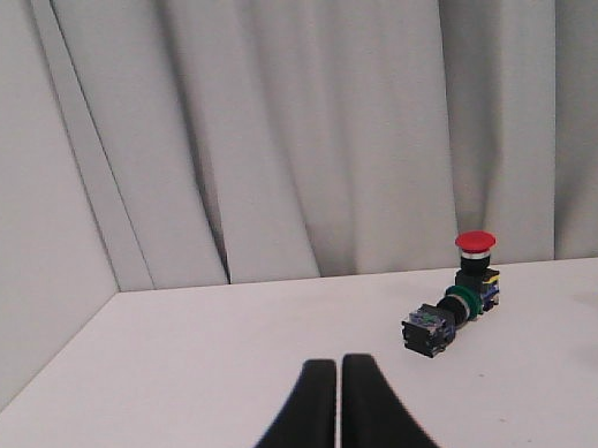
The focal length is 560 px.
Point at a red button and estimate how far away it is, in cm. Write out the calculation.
Location: (476, 241)
Edge pixels: (455, 241), (496, 241)
Apparent size = 496 - 455 = 41 px
Actual size ≈ 3.9 cm
Distance from the camera = focal length × actual size / apparent size = 560 × 3.9 / 41 = 53.3 cm
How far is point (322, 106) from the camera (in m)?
0.620
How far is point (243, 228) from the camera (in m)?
0.673
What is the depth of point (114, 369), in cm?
56.7
